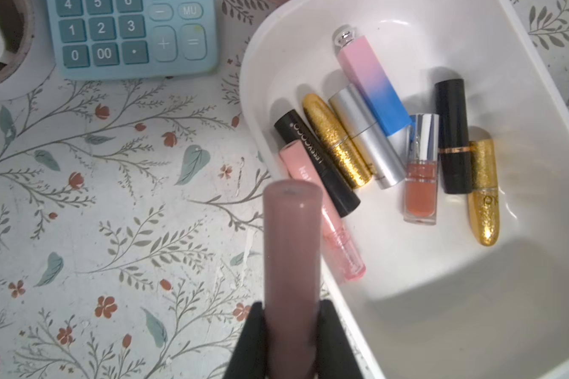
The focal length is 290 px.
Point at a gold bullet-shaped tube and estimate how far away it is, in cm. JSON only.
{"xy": [327, 126], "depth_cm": 20.2}
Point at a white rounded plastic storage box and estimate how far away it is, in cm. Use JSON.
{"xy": [468, 321], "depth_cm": 20.6}
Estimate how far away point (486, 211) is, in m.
0.205
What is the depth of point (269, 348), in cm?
7.1
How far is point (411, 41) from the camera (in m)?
0.220
